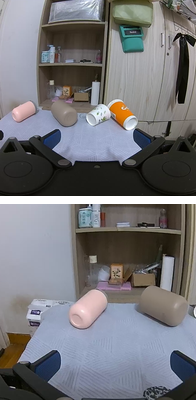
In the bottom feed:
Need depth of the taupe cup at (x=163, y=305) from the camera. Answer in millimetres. 378 millimetres.
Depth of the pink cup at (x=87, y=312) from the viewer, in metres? 0.367 metres.
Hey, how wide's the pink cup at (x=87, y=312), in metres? 0.062 metres.
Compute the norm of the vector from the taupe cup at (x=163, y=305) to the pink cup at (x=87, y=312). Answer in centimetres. 17.0 centimetres.
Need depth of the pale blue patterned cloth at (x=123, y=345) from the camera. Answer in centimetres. 33.6 centimetres.
